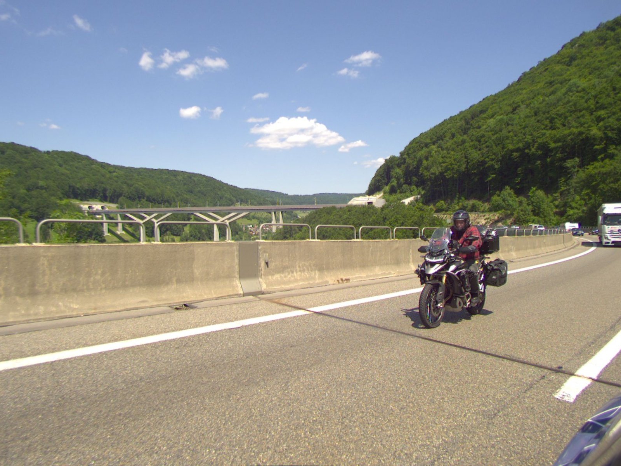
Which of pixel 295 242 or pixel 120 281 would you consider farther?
pixel 295 242

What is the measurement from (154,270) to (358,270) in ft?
19.5

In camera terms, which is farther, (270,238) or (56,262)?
(270,238)

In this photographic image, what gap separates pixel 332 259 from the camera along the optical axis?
1061cm

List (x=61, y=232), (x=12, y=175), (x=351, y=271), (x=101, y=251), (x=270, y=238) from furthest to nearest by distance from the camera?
1. (x=61, y=232)
2. (x=12, y=175)
3. (x=351, y=271)
4. (x=270, y=238)
5. (x=101, y=251)

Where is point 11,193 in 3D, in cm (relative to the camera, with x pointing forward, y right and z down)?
(1742, -1409, -178)

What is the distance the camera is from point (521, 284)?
34.8 ft

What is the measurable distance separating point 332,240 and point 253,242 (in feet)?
8.74

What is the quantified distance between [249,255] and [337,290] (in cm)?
224

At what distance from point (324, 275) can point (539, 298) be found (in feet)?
15.9

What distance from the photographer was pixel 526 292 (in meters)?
9.37

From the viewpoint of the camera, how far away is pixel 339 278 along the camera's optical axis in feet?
34.6

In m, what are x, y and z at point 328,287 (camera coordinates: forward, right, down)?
(9.64, 0.45, 1.31)

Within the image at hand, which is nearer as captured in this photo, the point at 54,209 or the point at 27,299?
the point at 27,299

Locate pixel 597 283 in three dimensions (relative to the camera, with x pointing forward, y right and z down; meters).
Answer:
(11.20, 7.97, 1.34)

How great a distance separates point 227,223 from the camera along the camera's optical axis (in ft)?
27.7

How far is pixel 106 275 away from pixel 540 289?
9.82 metres

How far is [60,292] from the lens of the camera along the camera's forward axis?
6125mm

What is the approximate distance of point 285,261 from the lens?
371 inches

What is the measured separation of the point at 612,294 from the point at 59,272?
449 inches

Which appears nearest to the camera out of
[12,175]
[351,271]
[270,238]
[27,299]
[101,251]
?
[27,299]

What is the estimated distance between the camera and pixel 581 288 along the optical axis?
1027 cm

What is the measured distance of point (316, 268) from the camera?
33.2ft
